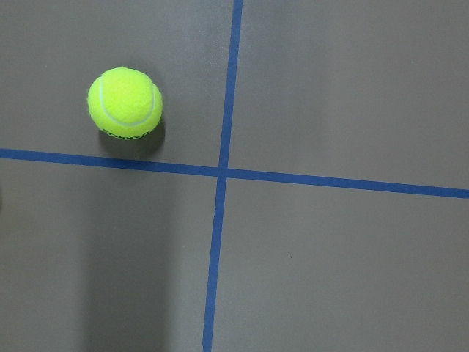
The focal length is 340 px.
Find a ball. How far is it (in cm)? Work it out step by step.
Location: (124, 99)
Edge pixels: (98, 77), (151, 130)
Apparent size = √((151 - 98)² + (130 - 77)²) = 75 px
Actual size ≈ 6.6 cm
Distance from the camera = focal length × actual size / apparent size = 340 × 6.6 / 75 = 29.9 cm
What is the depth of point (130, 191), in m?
0.359
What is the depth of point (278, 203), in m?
0.367
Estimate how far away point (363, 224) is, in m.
0.371
